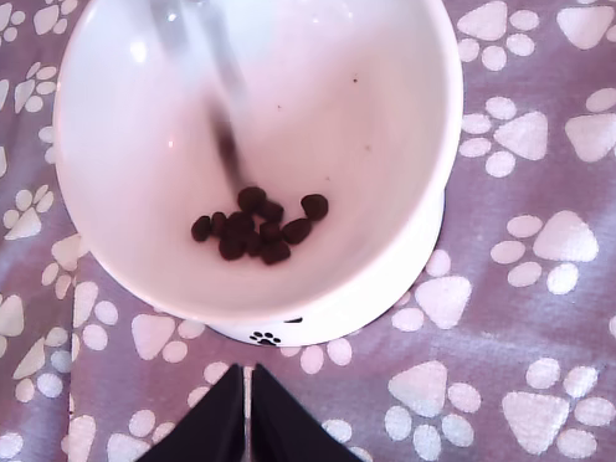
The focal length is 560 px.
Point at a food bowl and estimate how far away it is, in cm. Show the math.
Position in the image: (344, 111)
Opposite edges: (57, 154), (453, 154)
Size in the image = 453 - 57 = 396 px
Real size ≈ 12.7 cm
Distance from the camera = focal length * real size / size in the image = 560 * 12.7 / 396 = 18.0 cm
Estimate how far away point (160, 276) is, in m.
0.189
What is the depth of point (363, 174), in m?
0.183
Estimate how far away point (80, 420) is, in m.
0.233
